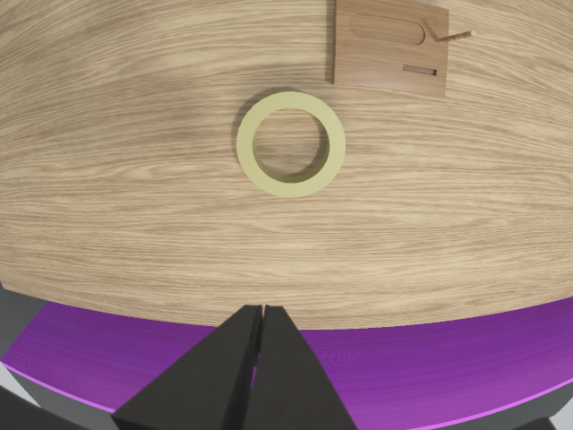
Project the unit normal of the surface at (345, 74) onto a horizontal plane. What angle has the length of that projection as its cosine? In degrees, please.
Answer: 90 degrees
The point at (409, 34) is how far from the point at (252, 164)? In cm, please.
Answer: 21 cm
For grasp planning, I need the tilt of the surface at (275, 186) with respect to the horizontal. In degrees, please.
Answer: 0 degrees
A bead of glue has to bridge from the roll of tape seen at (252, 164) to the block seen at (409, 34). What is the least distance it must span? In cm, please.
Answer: 2 cm
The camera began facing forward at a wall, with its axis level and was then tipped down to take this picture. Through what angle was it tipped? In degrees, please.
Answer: 65 degrees
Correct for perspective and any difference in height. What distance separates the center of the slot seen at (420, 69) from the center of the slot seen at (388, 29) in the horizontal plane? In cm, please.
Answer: 5 cm
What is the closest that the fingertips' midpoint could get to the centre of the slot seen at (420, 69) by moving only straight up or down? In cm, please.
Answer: 17 cm
